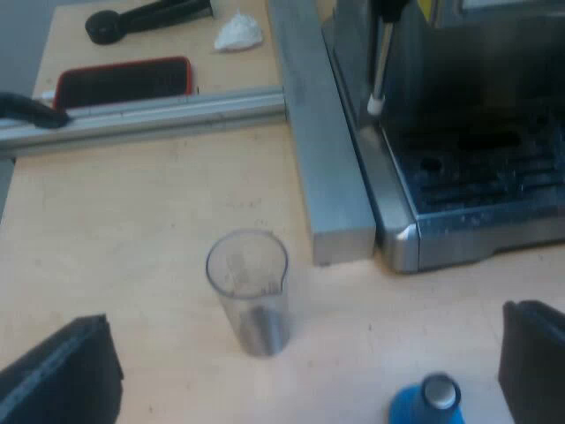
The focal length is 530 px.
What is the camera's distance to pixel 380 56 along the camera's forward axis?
1.372ft

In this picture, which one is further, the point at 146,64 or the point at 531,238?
the point at 146,64

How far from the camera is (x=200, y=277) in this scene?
461 mm

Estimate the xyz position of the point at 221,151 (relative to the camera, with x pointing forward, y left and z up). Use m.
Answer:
(0.545, 0.070, 0.076)

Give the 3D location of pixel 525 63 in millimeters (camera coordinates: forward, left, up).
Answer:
(463, -202, 139)

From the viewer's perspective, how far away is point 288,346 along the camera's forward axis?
1.382 feet

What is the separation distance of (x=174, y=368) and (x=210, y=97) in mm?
278

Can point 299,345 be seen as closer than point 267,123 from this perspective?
Yes

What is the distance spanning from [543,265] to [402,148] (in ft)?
0.503

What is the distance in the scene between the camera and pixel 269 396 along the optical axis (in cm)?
39.9

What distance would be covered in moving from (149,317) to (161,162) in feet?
0.563

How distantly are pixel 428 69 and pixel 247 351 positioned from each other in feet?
0.895

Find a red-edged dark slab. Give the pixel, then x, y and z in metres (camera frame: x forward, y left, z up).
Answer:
(124, 82), at (0.591, 0.181, 0.157)

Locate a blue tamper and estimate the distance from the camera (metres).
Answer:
(428, 402), 0.323 metres

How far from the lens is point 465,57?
448mm

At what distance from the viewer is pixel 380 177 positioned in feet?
1.478

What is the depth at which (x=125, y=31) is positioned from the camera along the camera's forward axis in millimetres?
662

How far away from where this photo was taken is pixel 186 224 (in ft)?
1.621

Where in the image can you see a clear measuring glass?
(250, 292)

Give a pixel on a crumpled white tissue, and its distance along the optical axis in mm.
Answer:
(238,33), 628 mm
